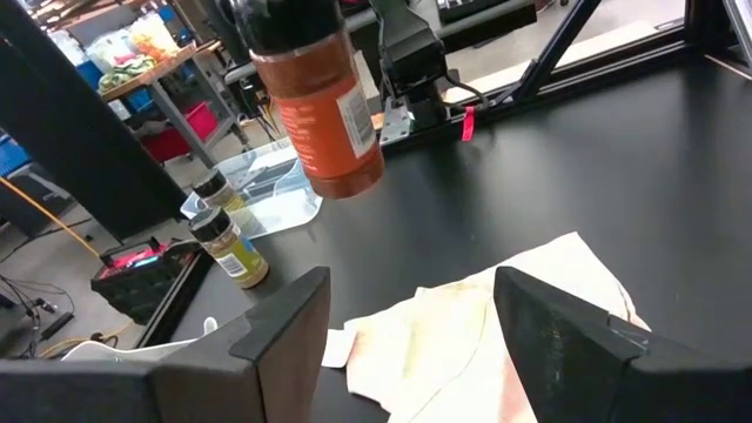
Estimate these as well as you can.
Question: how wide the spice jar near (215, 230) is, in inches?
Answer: 1.6 inches

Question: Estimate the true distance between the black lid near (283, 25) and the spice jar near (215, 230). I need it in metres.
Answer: 0.330 metres

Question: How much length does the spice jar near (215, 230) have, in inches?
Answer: 4.3 inches

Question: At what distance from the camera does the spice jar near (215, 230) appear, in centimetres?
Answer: 43.2 centimetres

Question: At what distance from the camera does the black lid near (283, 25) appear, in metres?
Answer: 0.153 metres

